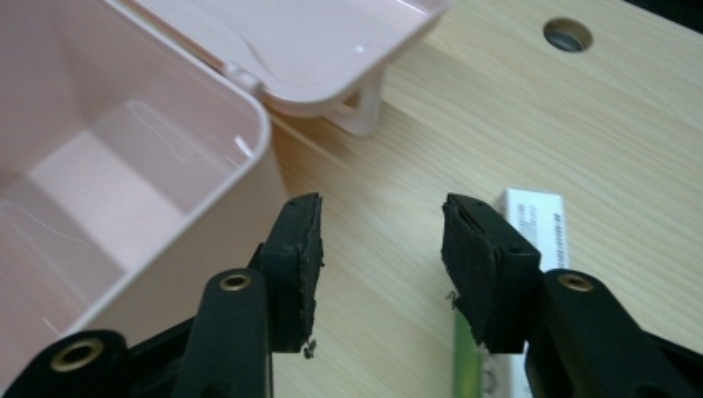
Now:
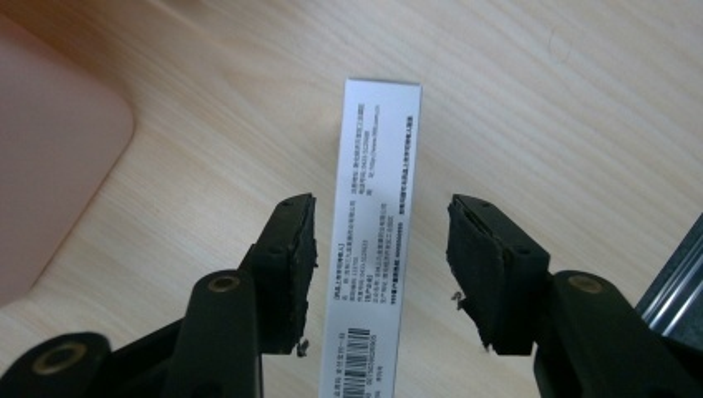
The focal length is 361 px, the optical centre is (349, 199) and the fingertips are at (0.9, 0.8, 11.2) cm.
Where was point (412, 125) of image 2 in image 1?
[559, 219]
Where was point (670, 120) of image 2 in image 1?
out of view
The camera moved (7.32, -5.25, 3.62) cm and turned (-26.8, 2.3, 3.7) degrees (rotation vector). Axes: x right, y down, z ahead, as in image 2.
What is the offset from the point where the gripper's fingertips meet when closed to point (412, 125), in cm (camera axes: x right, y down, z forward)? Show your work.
In image 1: (559, 219)
Lens distortion: small
With the camera's turn undone = (559, 219) rotated by (26.8, -2.3, -3.7) degrees = (554, 28)
Disparity in x = 554 - 412 = 142 px
Pixels from centre = 554 - 349 = 205 px
Depth = (focal length · move right - pixels from centre · move ahead) / disparity = (361 · 7.32 - 205 · 3.62) / 142 = (2642.52 - 742.1) / 142 = 1900.42 / 142 = 13.4 cm
Right of the camera = (x - centre x) · depth / focal length = (412 - 349) · 13.4 / 361 = 2.3 cm
Down from the camera = (y - centre y) · depth / focal length = (125 - 199) · 13.4 / 361 = -2.7 cm
Offset = (right, down, depth) - fingertips = (2.3, -2.7, 13.4) - (0.9, 0.8, 11.2) = (1.4, -3.5, 2.2) cm
Between the fingers? no
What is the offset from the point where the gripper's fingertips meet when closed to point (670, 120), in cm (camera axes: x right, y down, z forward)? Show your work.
In image 1: out of view, so can't triangulate
Depth ≈ 22.9 cm
Right of the camera ≈ 20.6 cm
Down from the camera ≈ -5.1 cm
Offset = (right, down, depth) - fingertips = (20.6, -5.1, 22.9) - (0.9, 0.8, 11.2) = (19.7, -5.9, 11.7) cm
Between the fingers? no
